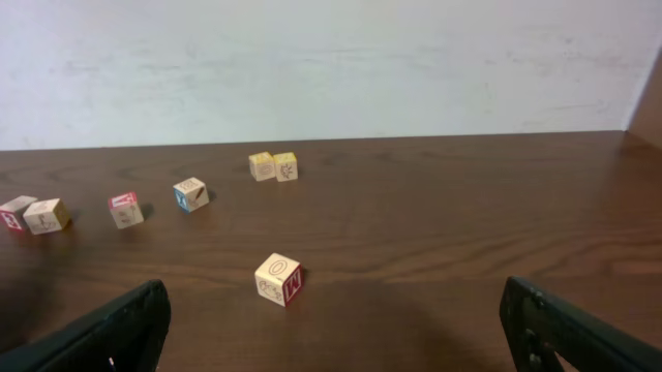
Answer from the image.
Q: Estimate the camera's range to point (275,221).
A) 40.4 centimeters
B) 82.6 centimeters
A: A
Q: Estimate the camera's range to point (381,203).
A) 174.1 centimeters
B) 42.8 centimeters
C) 86.3 centimeters
A: B
Q: Estimate the camera's range to point (79,299).
A) 31.0 centimeters
B) 62.4 centimeters
C) 7.7 centimeters
D) 15.4 centimeters
A: A
Q: Estimate the camera's range to point (374,197).
A) 199.5 centimeters
B) 120.3 centimeters
C) 72.6 centimeters
D) 43.8 centimeters
A: D
